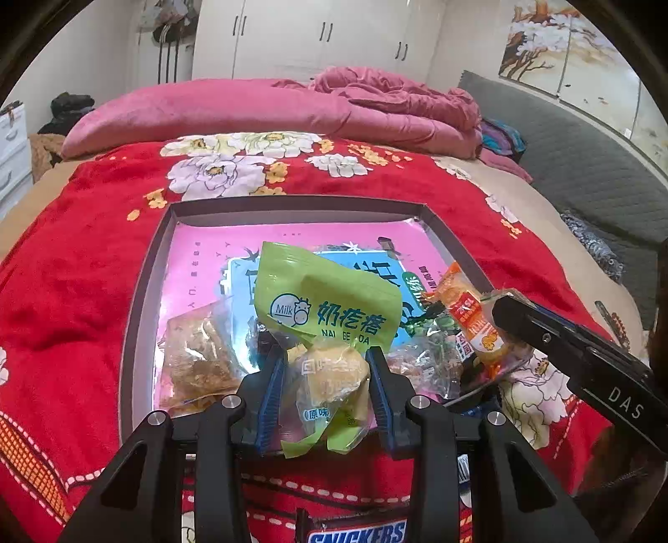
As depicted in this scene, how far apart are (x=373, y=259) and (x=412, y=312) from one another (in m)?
0.069

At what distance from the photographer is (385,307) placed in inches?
5.02

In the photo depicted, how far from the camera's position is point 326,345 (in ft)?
0.363

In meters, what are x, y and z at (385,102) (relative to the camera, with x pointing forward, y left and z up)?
(0.576, -0.157, 0.516)

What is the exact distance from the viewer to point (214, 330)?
0.138 metres

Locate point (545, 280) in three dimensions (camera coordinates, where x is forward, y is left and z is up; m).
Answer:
(0.287, -0.324, 0.009)

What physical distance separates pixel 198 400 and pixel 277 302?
8.0 cm

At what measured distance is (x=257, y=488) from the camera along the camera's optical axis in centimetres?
10.7

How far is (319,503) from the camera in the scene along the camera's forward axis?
0.351 ft

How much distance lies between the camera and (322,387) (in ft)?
0.322

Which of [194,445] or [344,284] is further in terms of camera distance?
[344,284]

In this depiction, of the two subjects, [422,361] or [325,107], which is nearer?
[422,361]

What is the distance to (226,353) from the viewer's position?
0.135 meters

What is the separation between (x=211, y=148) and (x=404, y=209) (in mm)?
347

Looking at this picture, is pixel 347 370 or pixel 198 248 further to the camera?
pixel 198 248

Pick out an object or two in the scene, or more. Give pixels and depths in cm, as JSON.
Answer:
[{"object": "tray", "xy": [293, 205], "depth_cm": 26.4}, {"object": "brown snack packet", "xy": [196, 359], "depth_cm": 12.4}, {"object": "green milk-snack packet", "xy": [325, 304], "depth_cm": 11.5}]

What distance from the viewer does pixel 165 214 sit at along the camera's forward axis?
0.203 metres

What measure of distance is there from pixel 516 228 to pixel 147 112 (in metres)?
0.817
